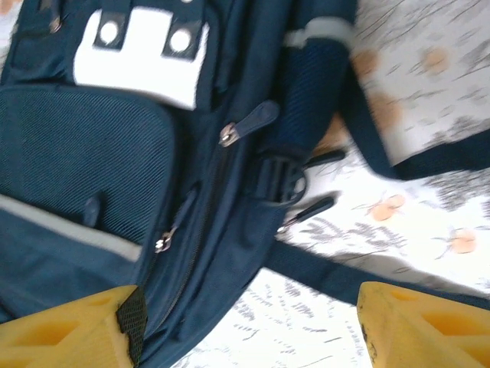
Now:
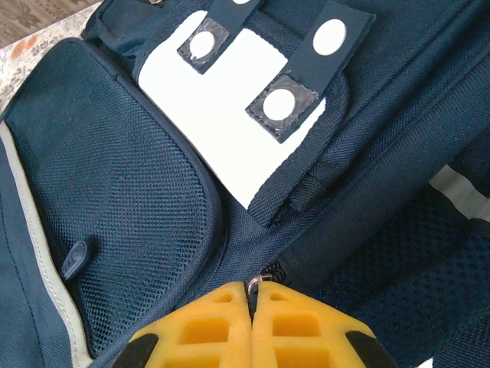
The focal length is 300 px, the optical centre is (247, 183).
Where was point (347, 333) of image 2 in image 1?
on the gripper
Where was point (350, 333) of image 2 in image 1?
on the gripper
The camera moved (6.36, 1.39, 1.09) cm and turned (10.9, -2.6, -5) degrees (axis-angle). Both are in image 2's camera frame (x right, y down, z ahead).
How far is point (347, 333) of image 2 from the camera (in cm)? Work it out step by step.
Same point in image 1: it moves with the camera, so can't triangulate
Depth: about 6.1 cm
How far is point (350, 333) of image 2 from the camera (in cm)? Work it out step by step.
Same point in image 1: it moves with the camera, so can't triangulate
Depth: about 6.1 cm
